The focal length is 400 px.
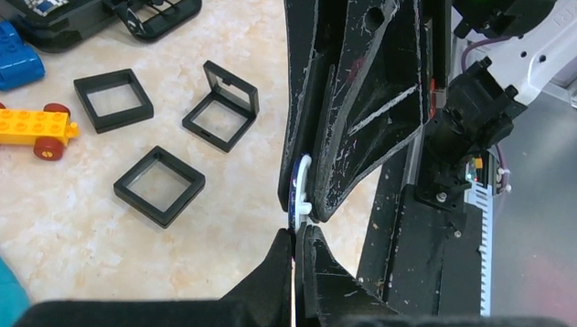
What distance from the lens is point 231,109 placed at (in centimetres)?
53.5

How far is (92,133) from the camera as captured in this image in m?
0.469

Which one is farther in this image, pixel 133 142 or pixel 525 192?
pixel 525 192

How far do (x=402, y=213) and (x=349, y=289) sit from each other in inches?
17.24

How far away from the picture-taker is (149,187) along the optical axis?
17.57 inches

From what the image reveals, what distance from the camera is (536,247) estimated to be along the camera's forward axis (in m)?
0.520

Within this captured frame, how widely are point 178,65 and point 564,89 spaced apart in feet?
2.351

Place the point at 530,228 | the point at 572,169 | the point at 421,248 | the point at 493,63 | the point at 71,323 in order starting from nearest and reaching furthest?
the point at 71,323 < the point at 493,63 < the point at 421,248 < the point at 530,228 < the point at 572,169

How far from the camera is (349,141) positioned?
0.164m

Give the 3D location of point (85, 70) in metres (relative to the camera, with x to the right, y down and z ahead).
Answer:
(-0.258, -0.117, 0.516)

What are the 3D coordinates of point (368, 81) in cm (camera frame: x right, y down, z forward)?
(3.5, -3.6, 17.3)

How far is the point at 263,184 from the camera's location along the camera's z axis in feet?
1.586

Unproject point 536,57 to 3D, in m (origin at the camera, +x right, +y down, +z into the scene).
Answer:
(0.262, -0.112, 0.412)

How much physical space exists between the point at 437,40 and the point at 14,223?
16.33 inches

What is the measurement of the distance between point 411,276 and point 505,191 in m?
0.222

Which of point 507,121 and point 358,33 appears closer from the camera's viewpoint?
point 358,33

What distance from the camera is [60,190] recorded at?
1.381 ft

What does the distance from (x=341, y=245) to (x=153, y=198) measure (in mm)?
221

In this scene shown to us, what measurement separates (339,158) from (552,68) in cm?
37.5

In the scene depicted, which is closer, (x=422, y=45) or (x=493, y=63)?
(x=422, y=45)

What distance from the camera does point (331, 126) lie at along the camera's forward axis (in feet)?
0.509

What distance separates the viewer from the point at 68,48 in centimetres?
52.8

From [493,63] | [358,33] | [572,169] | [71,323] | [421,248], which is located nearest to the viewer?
[71,323]
